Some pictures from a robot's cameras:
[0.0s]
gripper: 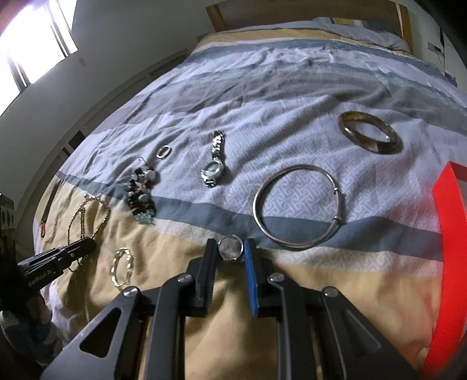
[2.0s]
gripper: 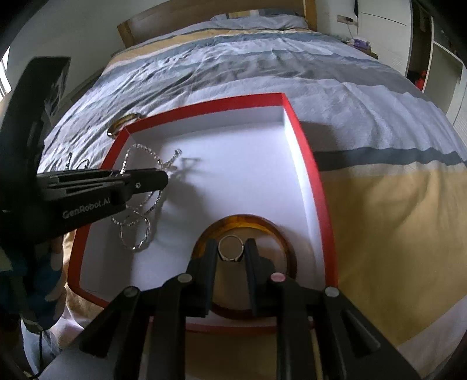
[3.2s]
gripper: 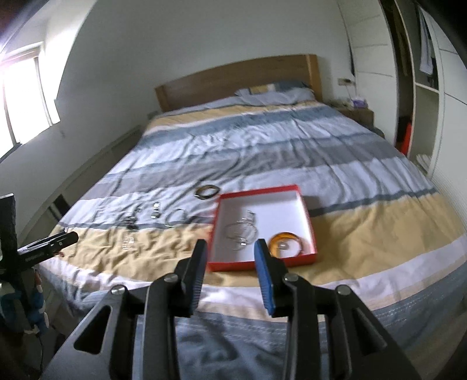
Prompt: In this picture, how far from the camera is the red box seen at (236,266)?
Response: 0.312 meters

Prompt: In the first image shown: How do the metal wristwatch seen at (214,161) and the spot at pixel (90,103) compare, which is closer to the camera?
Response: the metal wristwatch seen at (214,161)

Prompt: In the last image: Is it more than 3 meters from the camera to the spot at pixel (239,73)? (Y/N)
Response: N

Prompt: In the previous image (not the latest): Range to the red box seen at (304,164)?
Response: 0.135 meters

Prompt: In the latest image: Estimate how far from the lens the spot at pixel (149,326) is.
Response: 0.048 meters

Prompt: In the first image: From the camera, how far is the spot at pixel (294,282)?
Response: 0.073 meters

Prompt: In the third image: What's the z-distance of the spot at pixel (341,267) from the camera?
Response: 0.271 meters

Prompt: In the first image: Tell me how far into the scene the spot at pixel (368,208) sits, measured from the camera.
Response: 0.100 meters

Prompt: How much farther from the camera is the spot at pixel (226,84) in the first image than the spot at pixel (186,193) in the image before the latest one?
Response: 0.161 meters

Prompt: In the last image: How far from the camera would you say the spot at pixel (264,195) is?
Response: 0.463 meters

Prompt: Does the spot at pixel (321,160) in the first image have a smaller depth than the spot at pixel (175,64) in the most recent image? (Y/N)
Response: Y

